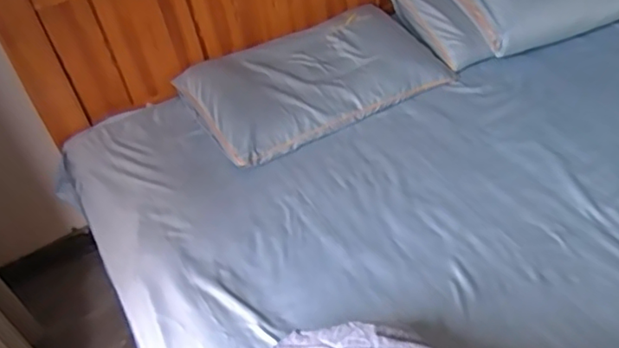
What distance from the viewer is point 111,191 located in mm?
1287

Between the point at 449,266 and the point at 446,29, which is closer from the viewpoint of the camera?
the point at 449,266

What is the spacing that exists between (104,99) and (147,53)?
158 millimetres

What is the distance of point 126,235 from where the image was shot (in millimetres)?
1178

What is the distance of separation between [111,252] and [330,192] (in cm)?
47.0

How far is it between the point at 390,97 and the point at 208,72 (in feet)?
1.53

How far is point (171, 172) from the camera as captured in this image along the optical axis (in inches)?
52.48

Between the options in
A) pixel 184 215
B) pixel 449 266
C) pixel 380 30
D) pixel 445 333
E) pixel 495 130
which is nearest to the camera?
pixel 445 333

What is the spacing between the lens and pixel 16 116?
1468 millimetres

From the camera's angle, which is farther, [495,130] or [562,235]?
[495,130]

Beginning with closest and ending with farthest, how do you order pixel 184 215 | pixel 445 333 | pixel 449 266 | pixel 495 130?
pixel 445 333, pixel 449 266, pixel 184 215, pixel 495 130

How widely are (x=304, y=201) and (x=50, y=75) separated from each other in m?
0.67

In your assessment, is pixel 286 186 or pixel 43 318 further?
pixel 43 318

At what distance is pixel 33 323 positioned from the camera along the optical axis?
58.08 inches

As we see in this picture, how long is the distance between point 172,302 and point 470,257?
0.58 metres

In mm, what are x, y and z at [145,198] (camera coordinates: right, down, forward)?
(-361, 55, 1269)

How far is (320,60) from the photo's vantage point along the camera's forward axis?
1.48 meters

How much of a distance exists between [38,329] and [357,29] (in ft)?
3.70

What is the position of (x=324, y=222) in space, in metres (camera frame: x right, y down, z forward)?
(0.031, 0.102, 1.197)

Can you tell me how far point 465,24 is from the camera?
5.278 feet

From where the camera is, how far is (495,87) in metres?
1.49

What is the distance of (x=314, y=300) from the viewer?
3.478 feet

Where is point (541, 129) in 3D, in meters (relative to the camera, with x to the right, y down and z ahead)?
(0.565, -0.109, 1.370)
